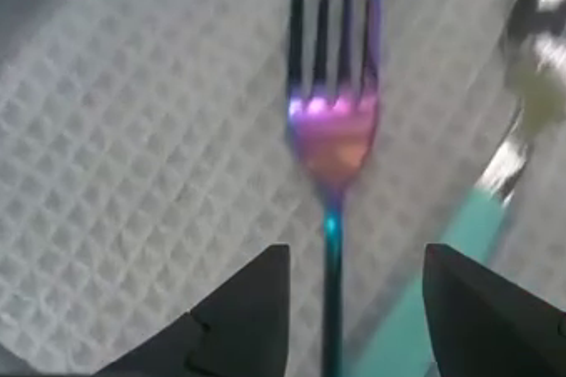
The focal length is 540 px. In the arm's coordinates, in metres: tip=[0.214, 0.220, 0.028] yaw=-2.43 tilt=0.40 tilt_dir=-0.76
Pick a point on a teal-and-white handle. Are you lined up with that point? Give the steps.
Teal-and-white handle: at (388, 374)
Spot straight below the gripper: (351, 247)
Offset right in the picture ≈ 0.009 m
Offset up in the picture ≈ -0.032 m
Picture right, in the arm's axes = (cos(yaw), sin(yaw)) = (cos(-2.43), sin(-2.43)) = (-0.757, -0.653)
Picture up, in the arm's axes = (-sin(yaw), cos(yaw)) = (0.653, -0.757)
Move = offset right · picture right + offset up · picture up = 0.009 · (-0.757, -0.653) + (-0.032) · (0.653, -0.757) = (-0.028, 0.018) m
New position = tip + move = (0.214, 0.220) + (-0.028, 0.018) = (0.186, 0.238) m
Length of the move = √((-0.028)² + 0.018²) = 0.033 m
Lined up (within 0.02 m)? 0.033 ≥ 0.02, so no
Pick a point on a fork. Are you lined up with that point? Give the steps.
Fork: at (334, 100)
Spot straight below the gripper: (351, 247)
Offset right in the picture ≈ -0.004 m
Offset up in the picture ≈ 0.038 m
Picture right, in the arm's axes = (cos(yaw), sin(yaw)) = (cos(-2.43), sin(-2.43)) = (-0.757, -0.653)
Picture up, in the arm's axes = (-sin(yaw), cos(yaw)) = (0.653, -0.757)
Move = offset right · picture right + offset up · picture up = -0.004 · (-0.757, -0.653) + 0.038 · (0.653, -0.757) = (0.028, -0.026) m
New position = tip + move = (0.214, 0.220) + (0.028, -0.026) = (0.242, 0.194) m
Length of the move = √(0.028² + (-0.026)²) = 0.038 m
Lined up (within 0.02 m)? 0.038 ≥ 0.02, so no
